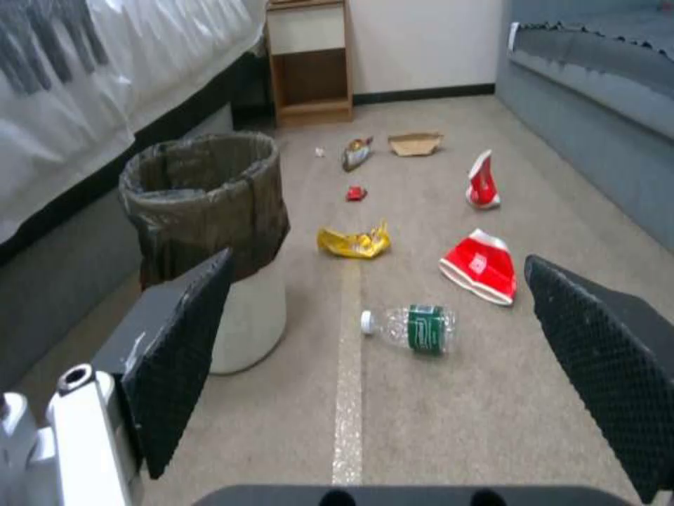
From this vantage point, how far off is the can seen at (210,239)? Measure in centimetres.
46.7
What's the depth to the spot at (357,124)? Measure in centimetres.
169.7
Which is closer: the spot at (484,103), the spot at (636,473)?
spot at (636,473)
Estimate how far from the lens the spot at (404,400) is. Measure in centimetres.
51.1
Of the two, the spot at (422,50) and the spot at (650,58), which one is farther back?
spot at (422,50)
